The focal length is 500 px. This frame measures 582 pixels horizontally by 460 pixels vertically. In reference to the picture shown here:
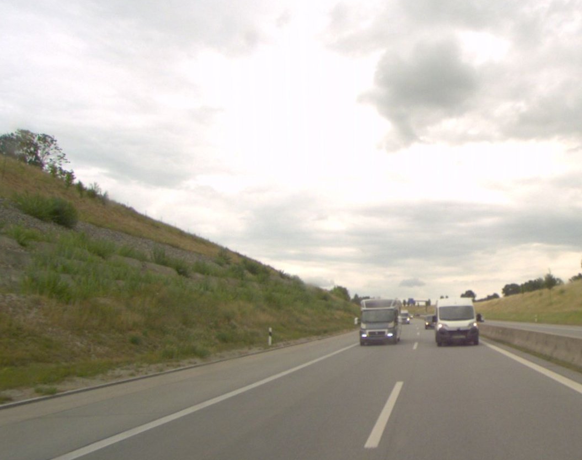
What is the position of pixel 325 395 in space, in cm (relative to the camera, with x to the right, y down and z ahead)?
(76, 356, 1074)

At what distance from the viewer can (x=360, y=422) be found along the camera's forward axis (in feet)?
25.1

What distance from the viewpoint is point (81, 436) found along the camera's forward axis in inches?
342

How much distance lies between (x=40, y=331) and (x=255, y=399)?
1039 centimetres

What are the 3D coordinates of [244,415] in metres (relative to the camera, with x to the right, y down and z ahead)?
(-0.75, 3.28, 9.08)

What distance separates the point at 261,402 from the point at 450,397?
391cm

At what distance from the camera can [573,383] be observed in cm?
945

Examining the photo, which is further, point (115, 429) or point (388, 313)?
point (388, 313)

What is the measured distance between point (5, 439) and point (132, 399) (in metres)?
3.86

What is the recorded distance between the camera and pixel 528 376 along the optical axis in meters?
11.0

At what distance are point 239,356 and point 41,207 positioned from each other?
87.5 ft

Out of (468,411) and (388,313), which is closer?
(468,411)

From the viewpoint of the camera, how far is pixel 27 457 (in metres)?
7.56

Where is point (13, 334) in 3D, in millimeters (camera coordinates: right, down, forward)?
(-7678, 3300, 17596)

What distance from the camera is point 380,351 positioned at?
2299 centimetres

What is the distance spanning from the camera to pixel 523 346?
1921 cm

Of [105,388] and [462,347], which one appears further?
[462,347]

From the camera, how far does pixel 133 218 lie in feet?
280

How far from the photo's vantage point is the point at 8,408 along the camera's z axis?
1197 centimetres

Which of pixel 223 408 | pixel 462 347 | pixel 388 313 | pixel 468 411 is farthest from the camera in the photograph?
pixel 388 313

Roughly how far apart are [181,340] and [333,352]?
21.4 feet

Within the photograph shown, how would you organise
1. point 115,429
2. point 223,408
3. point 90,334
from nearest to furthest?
point 115,429
point 223,408
point 90,334

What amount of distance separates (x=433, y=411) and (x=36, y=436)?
6.31m
